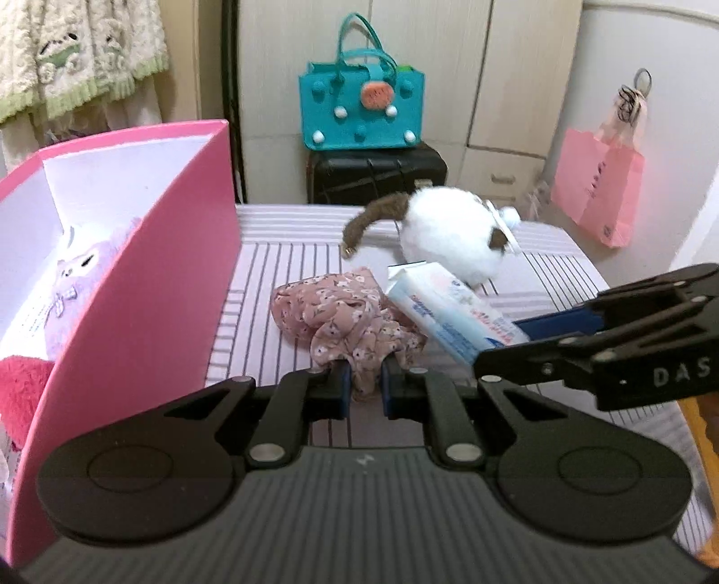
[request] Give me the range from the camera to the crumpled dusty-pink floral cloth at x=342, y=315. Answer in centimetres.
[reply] 14.5
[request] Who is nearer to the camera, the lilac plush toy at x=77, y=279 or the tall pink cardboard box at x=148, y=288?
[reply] tall pink cardboard box
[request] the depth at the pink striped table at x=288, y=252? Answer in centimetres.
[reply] 27.3
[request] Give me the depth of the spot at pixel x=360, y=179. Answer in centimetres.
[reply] 78.9
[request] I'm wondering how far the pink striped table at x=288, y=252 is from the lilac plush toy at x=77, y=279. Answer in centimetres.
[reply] 17.1
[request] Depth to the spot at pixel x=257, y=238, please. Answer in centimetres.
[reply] 28.4
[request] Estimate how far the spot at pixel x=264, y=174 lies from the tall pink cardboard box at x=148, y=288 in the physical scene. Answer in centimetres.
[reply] 94.7
